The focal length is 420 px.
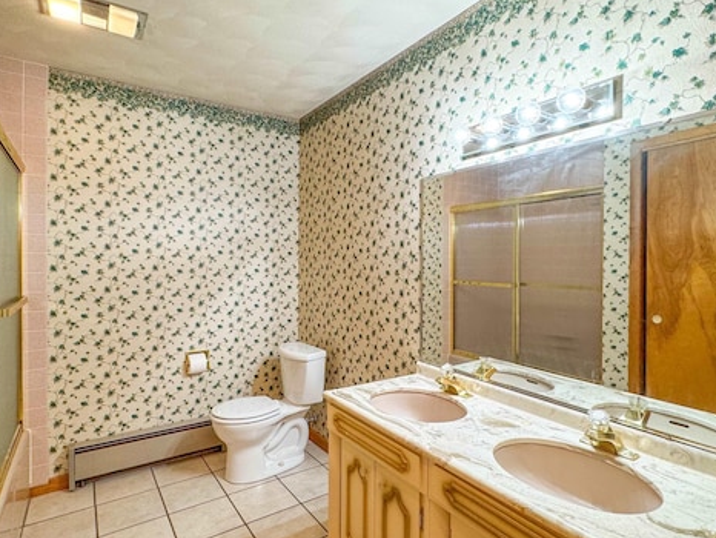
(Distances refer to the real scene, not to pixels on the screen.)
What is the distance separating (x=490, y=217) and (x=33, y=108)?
2.63 metres

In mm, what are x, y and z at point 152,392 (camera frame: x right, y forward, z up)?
(-1390, 2777, -846)

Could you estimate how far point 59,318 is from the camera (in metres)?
2.50

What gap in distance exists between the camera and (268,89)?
278 cm

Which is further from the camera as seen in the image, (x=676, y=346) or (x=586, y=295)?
(x=586, y=295)

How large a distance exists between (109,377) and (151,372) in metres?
0.24

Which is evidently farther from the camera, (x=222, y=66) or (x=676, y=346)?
(x=222, y=66)

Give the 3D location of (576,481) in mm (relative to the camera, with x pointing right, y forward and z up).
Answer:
(721, 1329, -704)

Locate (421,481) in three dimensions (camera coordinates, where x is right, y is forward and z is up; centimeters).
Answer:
(21, 134, -71)

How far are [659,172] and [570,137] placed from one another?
345mm

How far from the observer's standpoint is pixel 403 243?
2.35 m

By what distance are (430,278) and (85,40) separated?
216 centimetres

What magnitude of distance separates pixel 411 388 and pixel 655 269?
107 centimetres

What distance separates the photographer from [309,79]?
2.64 metres

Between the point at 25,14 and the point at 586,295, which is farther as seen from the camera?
the point at 25,14

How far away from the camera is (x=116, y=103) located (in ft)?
8.84

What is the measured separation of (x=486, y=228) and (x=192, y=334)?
212cm

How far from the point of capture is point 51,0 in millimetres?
1906

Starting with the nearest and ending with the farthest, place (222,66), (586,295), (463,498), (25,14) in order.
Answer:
(463,498)
(586,295)
(25,14)
(222,66)

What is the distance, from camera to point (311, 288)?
321 cm

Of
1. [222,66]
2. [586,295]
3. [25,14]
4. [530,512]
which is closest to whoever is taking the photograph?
[530,512]

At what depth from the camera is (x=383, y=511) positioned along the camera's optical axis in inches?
59.7

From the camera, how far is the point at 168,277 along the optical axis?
284 cm
